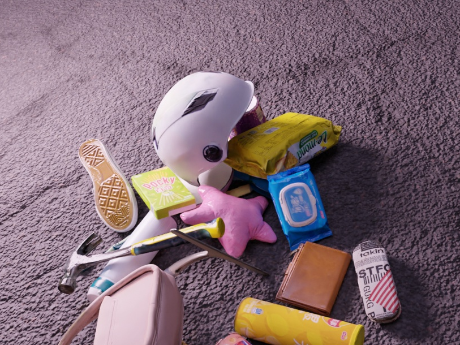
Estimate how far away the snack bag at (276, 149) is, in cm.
114.1
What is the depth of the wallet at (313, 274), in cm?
96.1
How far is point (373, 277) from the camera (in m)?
0.888
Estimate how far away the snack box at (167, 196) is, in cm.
109.3
